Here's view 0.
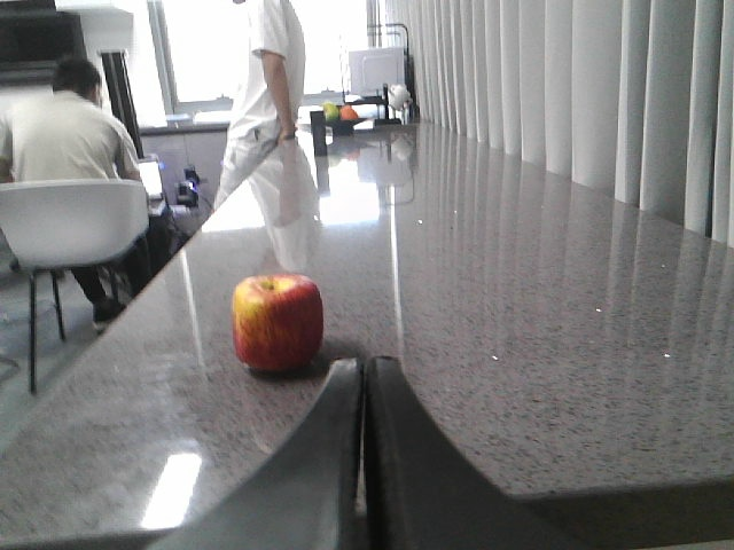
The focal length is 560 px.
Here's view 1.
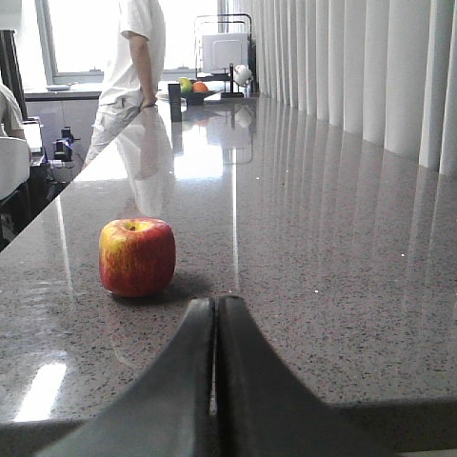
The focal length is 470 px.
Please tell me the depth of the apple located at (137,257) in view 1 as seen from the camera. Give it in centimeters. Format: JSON {"result_cm": 40.2}
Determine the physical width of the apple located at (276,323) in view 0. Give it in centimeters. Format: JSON {"result_cm": 6.5}
